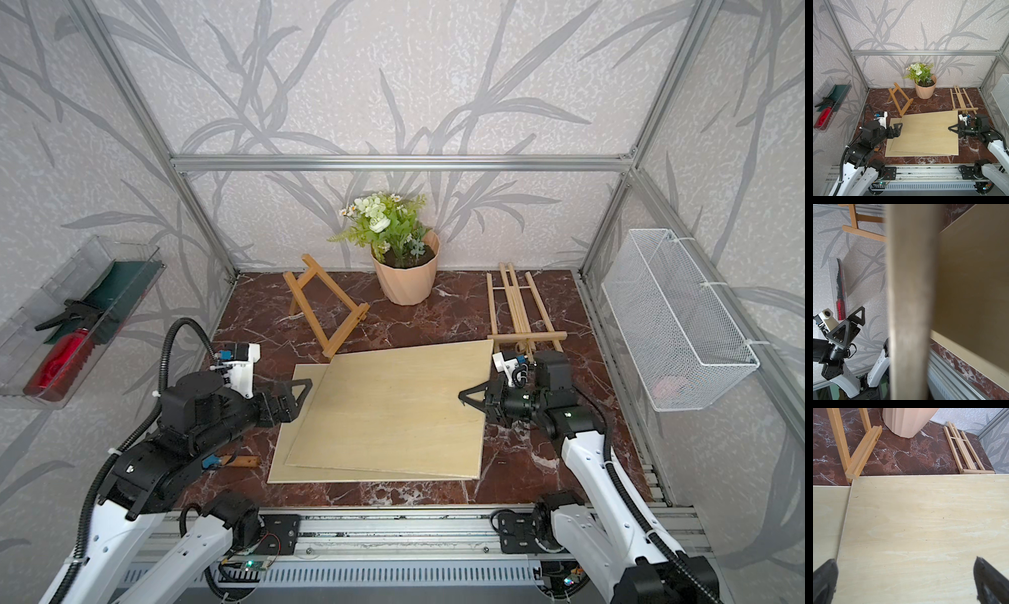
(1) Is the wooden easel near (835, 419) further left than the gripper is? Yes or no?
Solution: Yes
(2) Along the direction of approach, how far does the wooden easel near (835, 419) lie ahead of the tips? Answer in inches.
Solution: About 8.4 inches
